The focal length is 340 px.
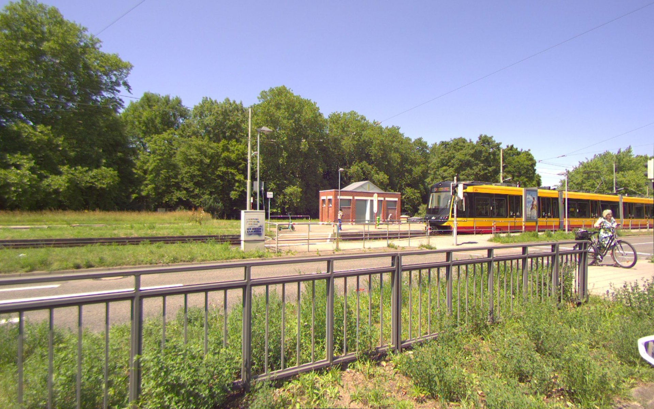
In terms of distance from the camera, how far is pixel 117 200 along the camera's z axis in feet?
135

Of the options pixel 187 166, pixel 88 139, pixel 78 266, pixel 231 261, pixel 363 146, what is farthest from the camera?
pixel 363 146

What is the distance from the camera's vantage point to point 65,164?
33861 mm

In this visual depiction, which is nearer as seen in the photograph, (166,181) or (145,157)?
(166,181)

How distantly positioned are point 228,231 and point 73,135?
32386 mm

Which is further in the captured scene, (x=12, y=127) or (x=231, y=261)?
(x=12, y=127)

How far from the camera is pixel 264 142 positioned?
5521 centimetres

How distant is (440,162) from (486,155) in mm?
9455

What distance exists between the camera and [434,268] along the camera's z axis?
897cm

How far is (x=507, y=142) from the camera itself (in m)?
77.1

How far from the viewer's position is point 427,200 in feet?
73.8

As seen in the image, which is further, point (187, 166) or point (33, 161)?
point (187, 166)

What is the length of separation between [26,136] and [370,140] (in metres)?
55.2

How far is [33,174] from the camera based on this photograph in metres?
31.4

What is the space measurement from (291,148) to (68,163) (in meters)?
30.0

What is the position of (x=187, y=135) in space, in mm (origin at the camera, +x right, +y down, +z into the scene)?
(-21473, -10363, 50657)

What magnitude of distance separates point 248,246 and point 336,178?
193 feet

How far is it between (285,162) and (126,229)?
38083 millimetres

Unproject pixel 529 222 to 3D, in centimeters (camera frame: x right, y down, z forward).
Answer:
(1477, 107, 2481)

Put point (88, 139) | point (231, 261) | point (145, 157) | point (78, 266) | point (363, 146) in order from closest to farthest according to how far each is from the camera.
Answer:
point (78, 266)
point (231, 261)
point (88, 139)
point (145, 157)
point (363, 146)

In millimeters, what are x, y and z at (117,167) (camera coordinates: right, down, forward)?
(-27597, -4932, 43676)

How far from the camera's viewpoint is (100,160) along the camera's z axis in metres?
38.0

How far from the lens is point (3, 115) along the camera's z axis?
34.2m
